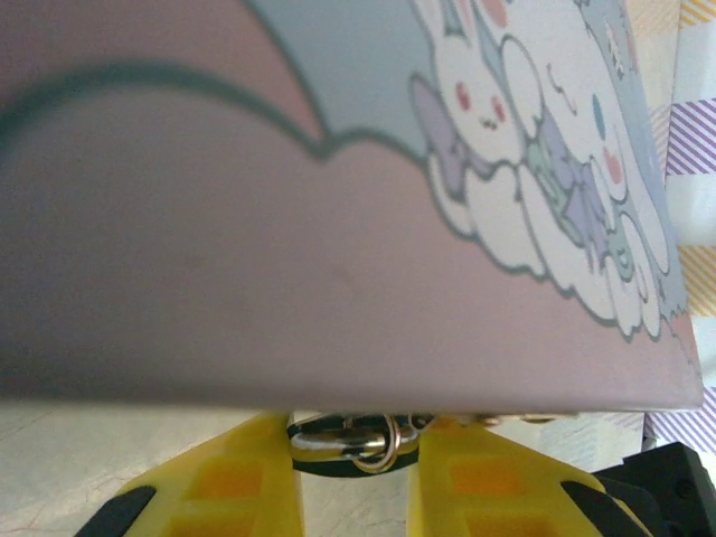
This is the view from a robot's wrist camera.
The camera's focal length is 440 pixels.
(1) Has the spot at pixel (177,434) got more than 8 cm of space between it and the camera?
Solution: yep
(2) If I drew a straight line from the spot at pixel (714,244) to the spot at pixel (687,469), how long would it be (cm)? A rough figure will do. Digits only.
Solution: 51
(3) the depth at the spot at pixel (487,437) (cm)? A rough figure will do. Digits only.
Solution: 7
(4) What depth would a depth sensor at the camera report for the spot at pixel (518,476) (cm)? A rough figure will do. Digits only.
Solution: 6
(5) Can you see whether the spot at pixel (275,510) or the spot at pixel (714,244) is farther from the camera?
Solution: spot at pixel (714,244)
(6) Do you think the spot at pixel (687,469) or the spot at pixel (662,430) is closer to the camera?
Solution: spot at pixel (687,469)
